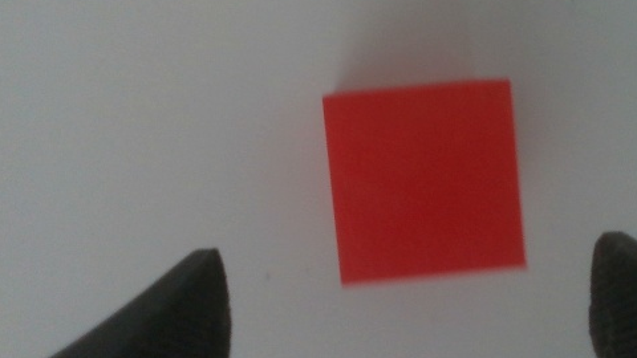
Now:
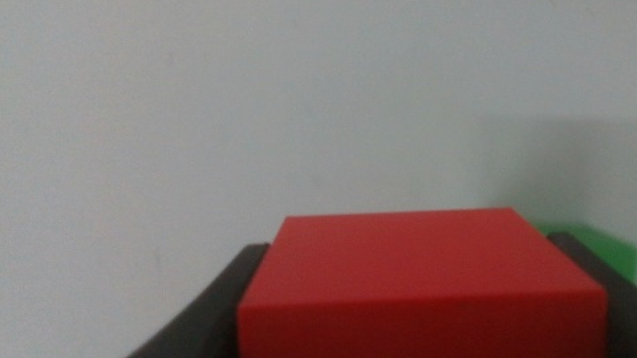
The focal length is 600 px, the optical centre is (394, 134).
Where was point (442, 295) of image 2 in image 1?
moved
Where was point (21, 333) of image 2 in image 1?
out of view
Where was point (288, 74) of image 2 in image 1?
hidden
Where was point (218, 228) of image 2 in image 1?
out of view
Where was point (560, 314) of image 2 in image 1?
on the gripper
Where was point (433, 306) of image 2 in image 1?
moved
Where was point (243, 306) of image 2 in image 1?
on the gripper
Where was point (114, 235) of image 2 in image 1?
out of view
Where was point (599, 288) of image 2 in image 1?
on the gripper
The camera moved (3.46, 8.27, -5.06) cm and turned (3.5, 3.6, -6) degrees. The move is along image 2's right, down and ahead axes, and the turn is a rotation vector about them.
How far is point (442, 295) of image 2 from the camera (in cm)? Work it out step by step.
In image 1: it moved, so can't triangulate
Estimated depth ≈ 9.6 cm
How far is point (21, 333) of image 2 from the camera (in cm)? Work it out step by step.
In image 1: out of view, so can't triangulate
Estimated depth ≈ 24.9 cm
